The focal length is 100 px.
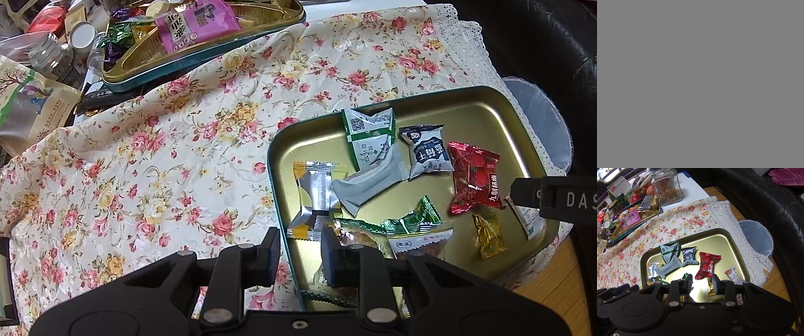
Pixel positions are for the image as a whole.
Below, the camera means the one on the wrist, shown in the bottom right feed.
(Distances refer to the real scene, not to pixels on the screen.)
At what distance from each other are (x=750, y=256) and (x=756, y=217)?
41.5 centimetres

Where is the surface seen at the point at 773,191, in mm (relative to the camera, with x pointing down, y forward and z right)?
(-362, 362, 414)

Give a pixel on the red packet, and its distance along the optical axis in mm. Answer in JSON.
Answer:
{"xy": [708, 266], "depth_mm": 249}

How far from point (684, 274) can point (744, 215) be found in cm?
72.4

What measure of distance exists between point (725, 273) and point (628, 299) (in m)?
0.25

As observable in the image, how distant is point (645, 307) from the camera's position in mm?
45

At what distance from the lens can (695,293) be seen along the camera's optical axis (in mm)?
256

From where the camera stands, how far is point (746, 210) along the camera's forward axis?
0.63 meters

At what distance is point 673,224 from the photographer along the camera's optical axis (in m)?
0.36

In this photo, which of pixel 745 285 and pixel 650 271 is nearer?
pixel 745 285

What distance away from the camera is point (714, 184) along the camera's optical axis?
2.888 ft

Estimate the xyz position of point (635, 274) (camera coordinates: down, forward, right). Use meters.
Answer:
(0.077, 0.282, -0.243)

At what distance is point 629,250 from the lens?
0.33 m

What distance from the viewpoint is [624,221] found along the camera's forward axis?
1.028ft

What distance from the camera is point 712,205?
14.58 inches

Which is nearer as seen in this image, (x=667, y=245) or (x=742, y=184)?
(x=667, y=245)

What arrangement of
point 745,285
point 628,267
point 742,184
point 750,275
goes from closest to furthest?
point 745,285 → point 750,275 → point 628,267 → point 742,184

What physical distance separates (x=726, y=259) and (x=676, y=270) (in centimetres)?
15.8
